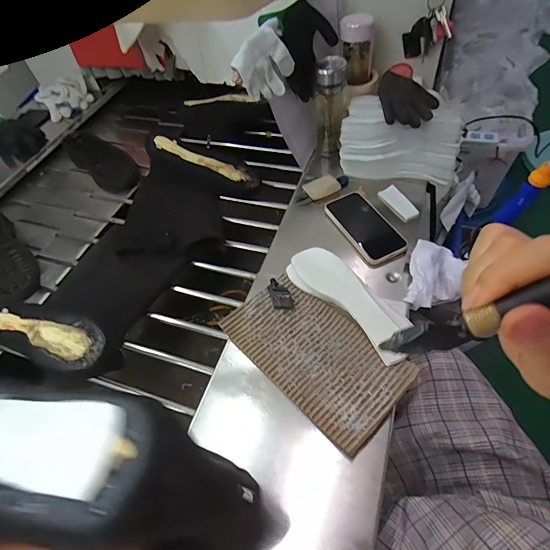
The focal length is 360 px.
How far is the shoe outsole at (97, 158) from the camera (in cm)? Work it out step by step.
Edge pixels: (72, 133), (132, 189)
Physical span ≈ 20.8 cm
Apparent span = √((132 - 72)² + (189 - 133)²) = 82 px
Depth = focal length × physical span / apparent span = 360 × 20.8 / 82 = 91.3 cm
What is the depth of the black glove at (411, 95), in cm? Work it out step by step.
Edge pixels: (379, 99), (438, 99)
Physical span ≈ 10.9 cm
Apparent span = 438 - 379 = 59 px
Depth = focal length × physical span / apparent span = 360 × 10.9 / 59 = 66.5 cm
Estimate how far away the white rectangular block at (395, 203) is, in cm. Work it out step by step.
Edge pixels: (384, 189), (413, 219)
Physical span ≈ 8.0 cm
Apparent span = √((413 - 384)² + (219 - 189)²) = 42 px
Depth = focal length × physical span / apparent span = 360 × 8.0 / 42 = 68.6 cm
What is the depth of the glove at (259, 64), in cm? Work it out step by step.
Edge pixels: (256, 31), (282, 95)
Physical span ≈ 12.1 cm
Apparent span = √((282 - 256)² + (95 - 31)²) = 69 px
Depth = focal length × physical span / apparent span = 360 × 12.1 / 69 = 63.1 cm
